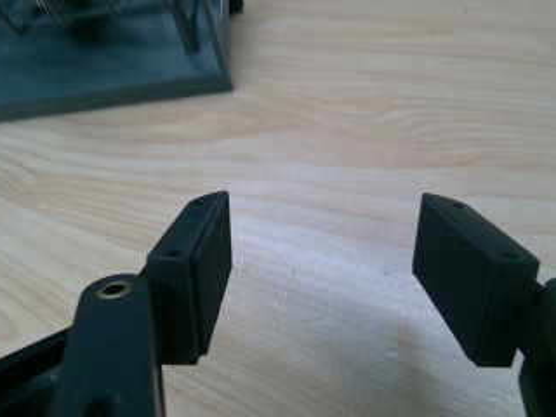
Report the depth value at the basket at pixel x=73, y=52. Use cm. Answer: 22.1 cm.
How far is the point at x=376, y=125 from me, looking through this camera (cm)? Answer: 17.8 cm.
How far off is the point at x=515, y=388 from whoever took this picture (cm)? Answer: 10.9 cm.
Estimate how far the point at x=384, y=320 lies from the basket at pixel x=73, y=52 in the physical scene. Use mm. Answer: 221 mm.
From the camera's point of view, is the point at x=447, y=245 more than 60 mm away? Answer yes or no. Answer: Yes.
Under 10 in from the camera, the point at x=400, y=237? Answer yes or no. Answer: Yes.
